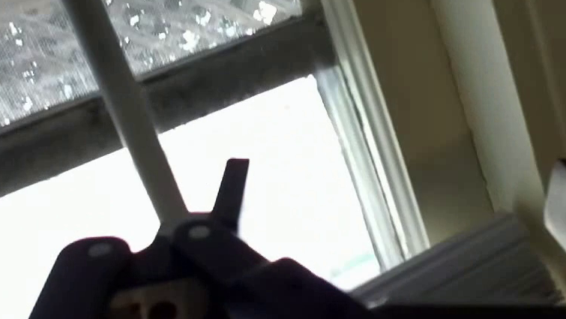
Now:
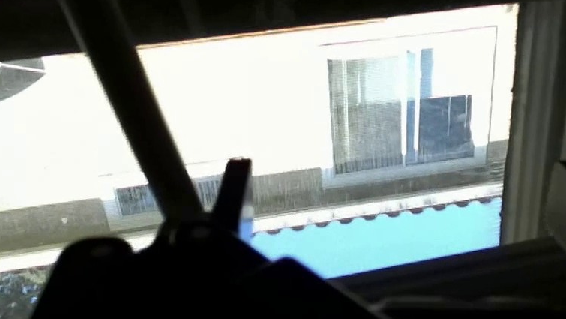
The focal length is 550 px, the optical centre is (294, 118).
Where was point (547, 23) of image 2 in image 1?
[338, 87]
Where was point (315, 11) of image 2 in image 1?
[113, 137]
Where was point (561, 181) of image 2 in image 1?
on the gripper
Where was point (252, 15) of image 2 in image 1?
[53, 156]
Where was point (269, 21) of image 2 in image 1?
[72, 157]
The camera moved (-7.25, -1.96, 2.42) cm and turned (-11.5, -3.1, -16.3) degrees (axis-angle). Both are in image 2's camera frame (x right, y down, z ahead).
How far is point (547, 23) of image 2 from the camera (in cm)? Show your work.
Same point in image 1: (338, 87)
Lens distortion: small
Corrected for the turn = (338, 87) rotated by (11.5, 3.1, 16.3) degrees = (393, -7)
Disparity in x = 393 - 547 = -154 px
Pixels from centre = 393 - 294 = 99 px
Depth = (focal length * move right - pixels from centre * move ahead) / disparity = (550 * (-7.25) - 99 * 2.42) / (-154) = (-3987.5 - 239.58) / (-154) = -4227.08 / (-154) = 27.4 cm
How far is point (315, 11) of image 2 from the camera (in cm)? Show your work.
Same point in image 1: (113, 137)
Lens distortion: small
Corrected for the turn = (113, 137) rotated by (11.5, 3.1, 16.3) degrees = (159, -20)
Disparity in x = 159 - 315 = -156 px
Pixels from centre = 159 - 294 = -135 px
Depth = (focal length * move right - pixels from centre * move ahead) / disparity = (550 * (-7.25) - (-135) * 2.42) / (-156) = (-3987.5 - (-326.7)) / (-156) = -3660.8 / (-156) = 23.5 cm
